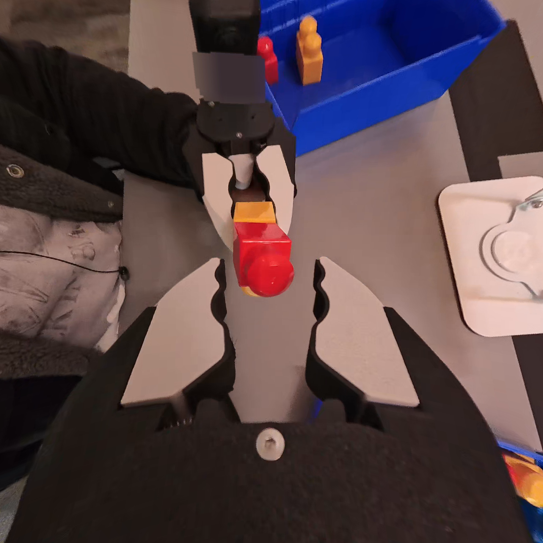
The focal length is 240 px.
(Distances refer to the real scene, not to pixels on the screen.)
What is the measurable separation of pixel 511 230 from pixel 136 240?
0.562 meters

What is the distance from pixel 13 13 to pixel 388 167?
8.376 ft

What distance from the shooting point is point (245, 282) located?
14.4cm

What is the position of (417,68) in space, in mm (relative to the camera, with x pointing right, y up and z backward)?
(182, 254, -309)

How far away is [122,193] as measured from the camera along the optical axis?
0.427 meters

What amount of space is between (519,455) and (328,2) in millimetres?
650

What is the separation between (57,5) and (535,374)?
2.698 metres

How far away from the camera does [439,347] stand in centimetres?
33.1

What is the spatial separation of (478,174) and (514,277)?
164mm

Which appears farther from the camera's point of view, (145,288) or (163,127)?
(145,288)

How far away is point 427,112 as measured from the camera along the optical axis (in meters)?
0.403

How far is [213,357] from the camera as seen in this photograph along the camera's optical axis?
2.81 inches

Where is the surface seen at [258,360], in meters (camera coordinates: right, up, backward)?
(-0.020, -0.129, -0.342)

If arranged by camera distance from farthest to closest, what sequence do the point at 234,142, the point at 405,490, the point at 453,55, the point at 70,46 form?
the point at 70,46 → the point at 453,55 → the point at 234,142 → the point at 405,490

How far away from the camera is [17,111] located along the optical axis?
0.269 meters

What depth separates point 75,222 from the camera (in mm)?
347

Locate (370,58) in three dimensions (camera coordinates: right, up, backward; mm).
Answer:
(171, 369, -428)

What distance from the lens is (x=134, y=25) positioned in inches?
18.83

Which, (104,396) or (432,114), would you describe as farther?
(432,114)

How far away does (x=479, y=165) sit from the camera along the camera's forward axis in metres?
0.380

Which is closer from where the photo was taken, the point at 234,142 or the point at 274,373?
the point at 234,142

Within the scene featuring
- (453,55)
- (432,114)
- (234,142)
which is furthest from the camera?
(432,114)

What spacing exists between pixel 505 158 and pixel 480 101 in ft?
0.354
